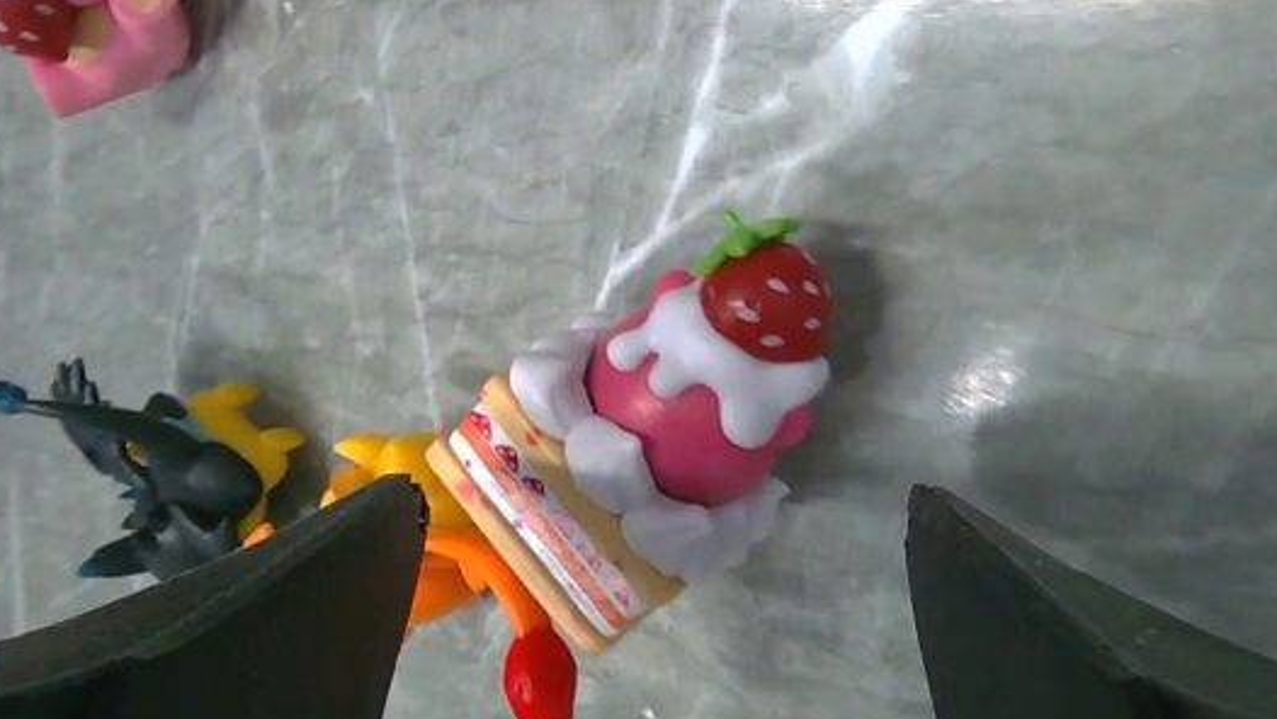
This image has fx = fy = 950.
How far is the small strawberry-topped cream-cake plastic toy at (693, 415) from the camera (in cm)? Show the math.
Actual size ~ 6.9 cm
Edges: (495, 548), (830, 325)
Size in pixels = sqrt((830 - 495)**2 + (548 - 325)**2) = 402 px
Depth = focal length * actual size / size in pixels = 950 * 6.9 / 402 = 16.3 cm
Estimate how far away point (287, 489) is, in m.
0.266
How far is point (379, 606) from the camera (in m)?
0.130
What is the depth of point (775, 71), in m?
0.162
